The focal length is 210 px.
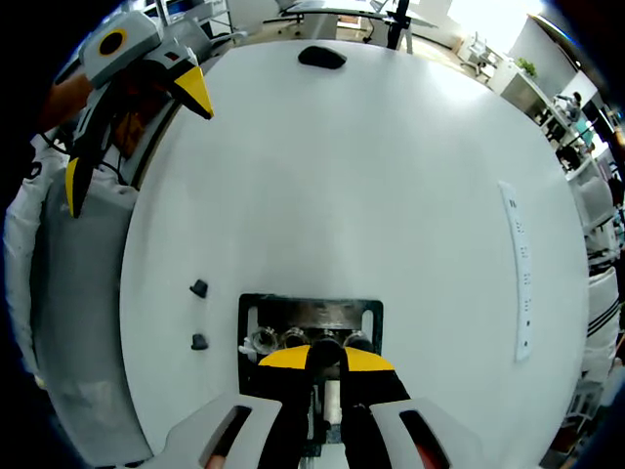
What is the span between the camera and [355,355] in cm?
9.0

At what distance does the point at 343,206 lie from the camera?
0.216 m

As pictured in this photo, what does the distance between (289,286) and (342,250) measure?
0.063 meters

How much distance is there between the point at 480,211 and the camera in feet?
0.746

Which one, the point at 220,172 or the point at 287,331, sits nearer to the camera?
the point at 287,331

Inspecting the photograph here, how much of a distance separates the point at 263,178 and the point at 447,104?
0.395m

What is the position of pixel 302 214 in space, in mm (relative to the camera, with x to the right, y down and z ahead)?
(-20, -37, 212)

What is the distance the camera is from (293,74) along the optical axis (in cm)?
27.7

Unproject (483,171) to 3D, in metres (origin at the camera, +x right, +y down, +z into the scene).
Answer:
(0.269, -0.131, 0.247)

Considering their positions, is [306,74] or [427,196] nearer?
[427,196]

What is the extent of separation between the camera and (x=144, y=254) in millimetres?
193

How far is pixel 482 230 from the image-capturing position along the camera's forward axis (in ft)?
0.725

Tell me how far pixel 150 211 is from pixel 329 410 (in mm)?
312

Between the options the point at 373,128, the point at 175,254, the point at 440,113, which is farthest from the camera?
the point at 440,113

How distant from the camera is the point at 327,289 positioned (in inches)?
7.72

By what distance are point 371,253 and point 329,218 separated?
0.184 feet

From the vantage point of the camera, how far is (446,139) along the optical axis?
0.255 metres

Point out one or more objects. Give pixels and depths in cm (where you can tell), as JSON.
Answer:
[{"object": "dark rubber stopper", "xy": [324, 348], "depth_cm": 12.0}, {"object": "white strip", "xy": [523, 276]}, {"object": "small dark vise", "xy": [311, 311], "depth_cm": 14.8}]
